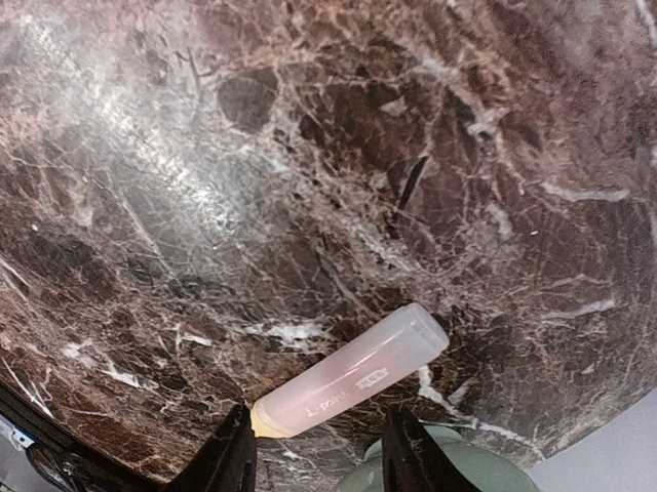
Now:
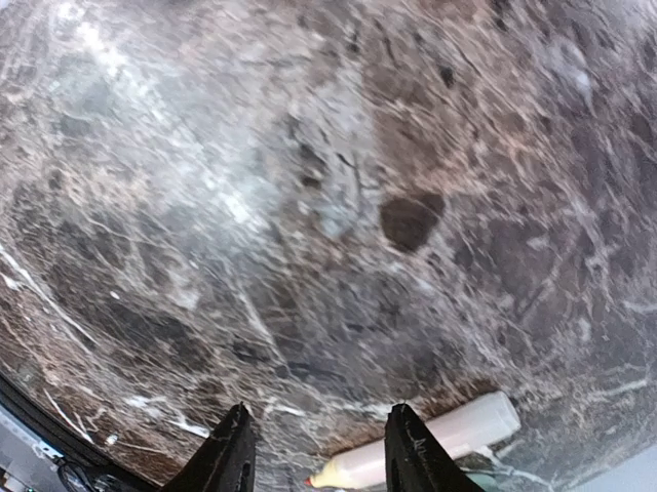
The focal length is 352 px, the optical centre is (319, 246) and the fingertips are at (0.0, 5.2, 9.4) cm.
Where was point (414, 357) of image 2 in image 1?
[295, 257]
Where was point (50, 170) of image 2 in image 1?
out of view
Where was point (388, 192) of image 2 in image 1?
[221, 75]
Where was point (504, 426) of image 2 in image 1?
[429, 348]
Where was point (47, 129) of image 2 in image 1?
out of view
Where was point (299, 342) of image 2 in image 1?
[181, 249]
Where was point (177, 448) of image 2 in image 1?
[118, 407]
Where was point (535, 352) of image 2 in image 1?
[443, 250]
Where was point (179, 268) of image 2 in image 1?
[75, 185]
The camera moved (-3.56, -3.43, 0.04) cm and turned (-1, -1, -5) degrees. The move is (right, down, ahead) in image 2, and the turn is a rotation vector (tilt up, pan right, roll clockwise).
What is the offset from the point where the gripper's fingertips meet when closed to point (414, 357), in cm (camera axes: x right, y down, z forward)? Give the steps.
In image 1: (295, 257)
Lens distortion: small
Without the rotation = (295, 257) rotated by (1, 1, 5) degrees = (301, 249)
Shift in x = 301 - 414 = -113 px
Pixels from centre = 301 - 319 = -18 px
Depth = (focal length * move right - pixels from centre * move ahead) / shift = (352 * (-3.56) - (-18) * 0.04) / (-113) = (-1253.12 - (-0.72)) / (-113) = -1252.4 / (-113) = 11.1 cm
Right of the camera ~ 3.2 cm
Down from the camera ~ 3.7 cm
From the fingertips = (right, down, depth) - fingertips = (3.2, 3.7, 11.1) - (0.0, 5.2, 9.4) = (3.2, -1.5, 1.7) cm
Between the fingers? no
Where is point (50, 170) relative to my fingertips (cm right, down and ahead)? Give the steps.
In image 1: out of view, so can't triangulate
Depth ~ 8.1 cm
Right of the camera ~ -7.9 cm
Down from the camera ~ -2.2 cm
From the fingertips = (right, down, depth) - fingertips = (-7.9, -2.2, 8.1) - (0.0, 5.2, 9.4) = (-7.9, -7.4, -1.3) cm
Between the fingers? no
